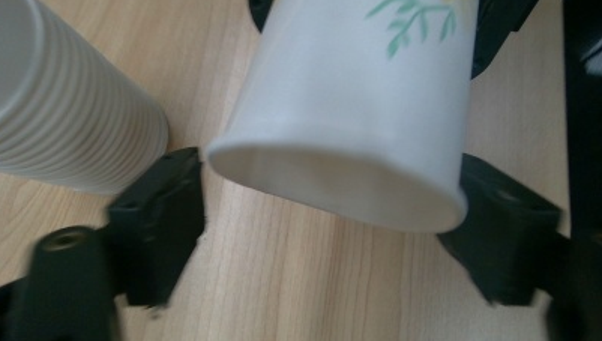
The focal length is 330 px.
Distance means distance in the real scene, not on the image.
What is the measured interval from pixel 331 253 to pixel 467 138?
4.24 inches

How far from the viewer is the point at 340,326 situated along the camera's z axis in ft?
0.585

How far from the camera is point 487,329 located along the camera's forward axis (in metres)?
0.174

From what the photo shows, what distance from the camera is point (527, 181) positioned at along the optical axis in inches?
7.50

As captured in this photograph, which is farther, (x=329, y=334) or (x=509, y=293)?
(x=329, y=334)

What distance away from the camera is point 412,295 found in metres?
0.180

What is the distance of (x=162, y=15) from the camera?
233 mm

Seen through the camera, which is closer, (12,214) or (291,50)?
(291,50)

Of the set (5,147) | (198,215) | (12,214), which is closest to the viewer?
(198,215)

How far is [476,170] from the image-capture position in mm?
85

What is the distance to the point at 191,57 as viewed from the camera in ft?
0.734

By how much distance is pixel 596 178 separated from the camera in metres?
0.198

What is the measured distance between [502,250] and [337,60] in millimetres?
56

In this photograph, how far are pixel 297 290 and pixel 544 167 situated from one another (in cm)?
16.1

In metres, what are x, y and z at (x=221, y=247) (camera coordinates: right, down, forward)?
(-0.047, 0.045, 0.192)

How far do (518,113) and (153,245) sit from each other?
0.709ft

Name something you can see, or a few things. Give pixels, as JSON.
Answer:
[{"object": "cup", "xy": [347, 105]}]

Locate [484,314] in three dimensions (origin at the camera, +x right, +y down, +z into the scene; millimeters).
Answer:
(99, 78, 176)
